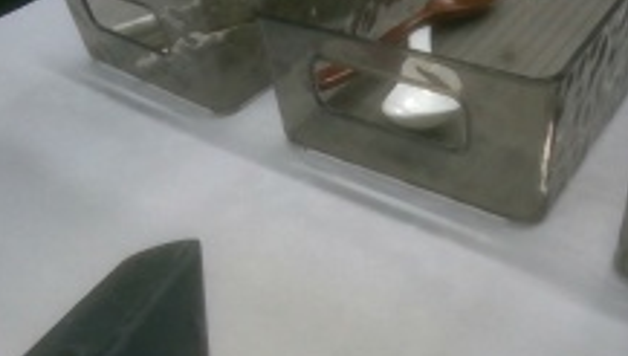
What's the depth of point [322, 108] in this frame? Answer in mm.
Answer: ~317 mm
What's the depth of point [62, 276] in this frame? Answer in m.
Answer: ~0.303 m
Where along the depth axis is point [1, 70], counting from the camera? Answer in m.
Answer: ~0.475 m
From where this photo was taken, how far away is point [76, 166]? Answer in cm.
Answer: ~37.1 cm
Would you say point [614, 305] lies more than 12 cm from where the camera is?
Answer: yes
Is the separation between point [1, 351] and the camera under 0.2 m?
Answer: no
